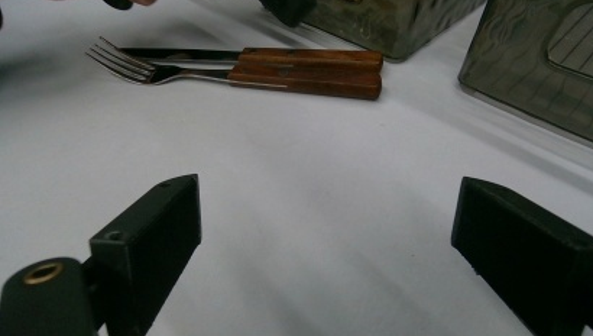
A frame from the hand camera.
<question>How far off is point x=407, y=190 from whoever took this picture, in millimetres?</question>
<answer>around 150mm</answer>
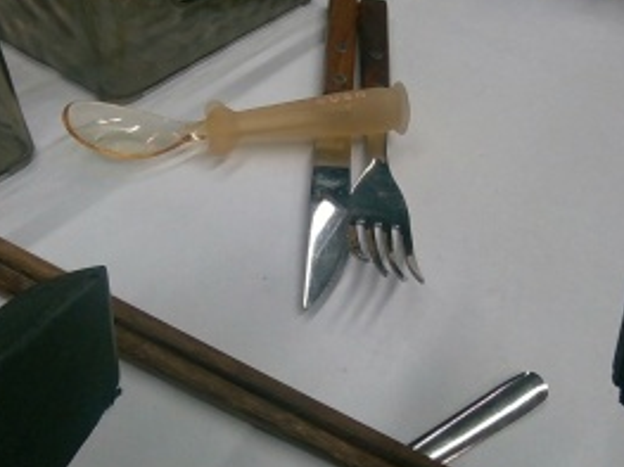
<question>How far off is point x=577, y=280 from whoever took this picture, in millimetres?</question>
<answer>around 183mm</answer>
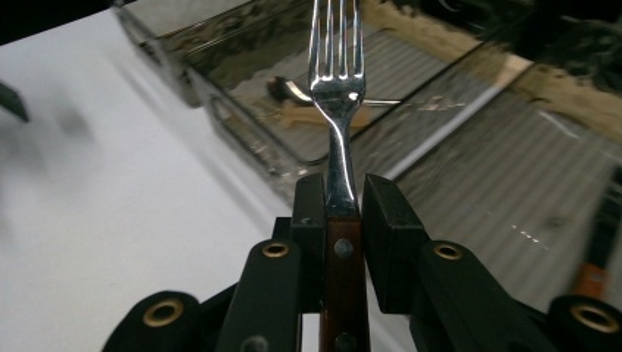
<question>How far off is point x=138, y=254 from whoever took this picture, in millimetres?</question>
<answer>around 233mm</answer>
